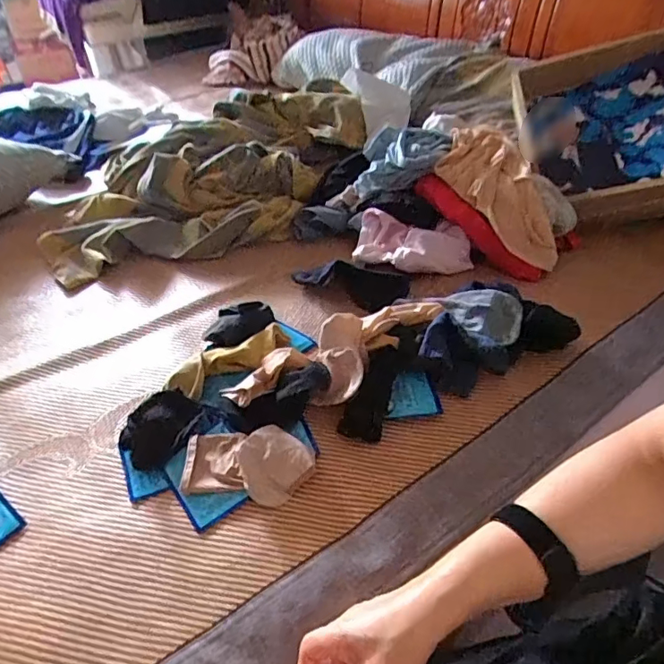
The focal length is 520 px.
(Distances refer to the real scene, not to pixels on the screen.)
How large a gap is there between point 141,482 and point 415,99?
103.4 centimetres

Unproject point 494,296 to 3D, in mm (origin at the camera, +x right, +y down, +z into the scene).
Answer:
(209, -46, 669)

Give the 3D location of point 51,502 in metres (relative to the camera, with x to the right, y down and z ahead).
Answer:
(-0.295, 0.179, 0.546)

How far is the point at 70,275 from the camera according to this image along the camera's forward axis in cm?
86.0

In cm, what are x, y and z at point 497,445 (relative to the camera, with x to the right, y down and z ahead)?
(18.1, 12.4, 57.0)

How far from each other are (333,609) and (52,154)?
1030 millimetres

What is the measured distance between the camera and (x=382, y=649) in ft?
1.240

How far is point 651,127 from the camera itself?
0.946 metres

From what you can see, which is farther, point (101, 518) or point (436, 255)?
point (436, 255)

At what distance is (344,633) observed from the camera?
0.402 meters

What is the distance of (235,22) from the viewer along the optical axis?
1.905 meters

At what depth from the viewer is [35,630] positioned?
457mm

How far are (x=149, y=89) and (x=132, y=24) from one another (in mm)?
649

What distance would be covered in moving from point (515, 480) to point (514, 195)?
425mm

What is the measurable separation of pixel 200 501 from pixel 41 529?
0.524ft

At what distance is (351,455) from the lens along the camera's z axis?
0.565 m

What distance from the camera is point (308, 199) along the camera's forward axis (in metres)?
0.971

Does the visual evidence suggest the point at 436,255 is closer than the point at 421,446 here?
No

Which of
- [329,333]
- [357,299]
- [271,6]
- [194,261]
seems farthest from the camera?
[271,6]

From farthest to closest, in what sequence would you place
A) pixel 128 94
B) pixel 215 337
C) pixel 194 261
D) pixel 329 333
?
pixel 128 94
pixel 194 261
pixel 215 337
pixel 329 333

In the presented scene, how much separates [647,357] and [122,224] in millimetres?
842

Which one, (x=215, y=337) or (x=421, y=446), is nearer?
(x=421, y=446)

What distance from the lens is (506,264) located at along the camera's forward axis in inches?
30.83
